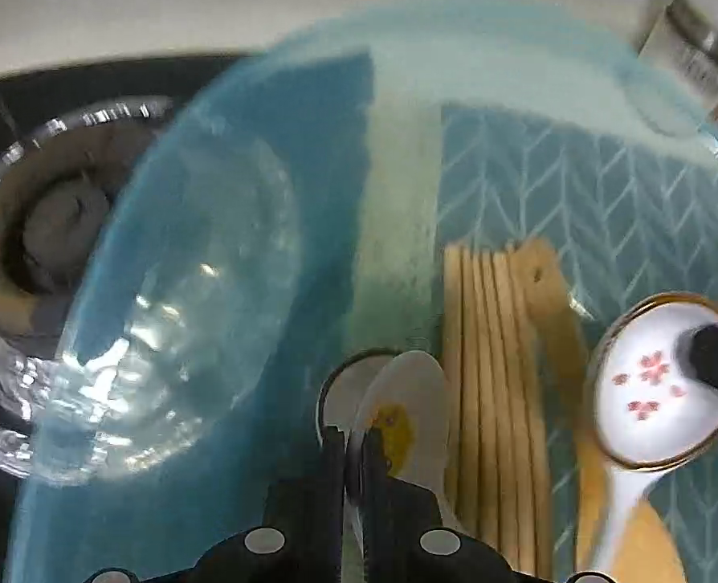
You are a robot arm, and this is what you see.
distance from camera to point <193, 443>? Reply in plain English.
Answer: Point <193, 443> sits about 196 mm away.
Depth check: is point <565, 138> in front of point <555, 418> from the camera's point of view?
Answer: no
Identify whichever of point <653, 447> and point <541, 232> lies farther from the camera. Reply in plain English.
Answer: Point <541, 232>, I'd say.
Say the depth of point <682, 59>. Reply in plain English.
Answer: It's 273 mm away.
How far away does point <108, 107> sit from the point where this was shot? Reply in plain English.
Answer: It's about 285 mm away.
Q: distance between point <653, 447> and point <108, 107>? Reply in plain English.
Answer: The distance is about 348 mm.
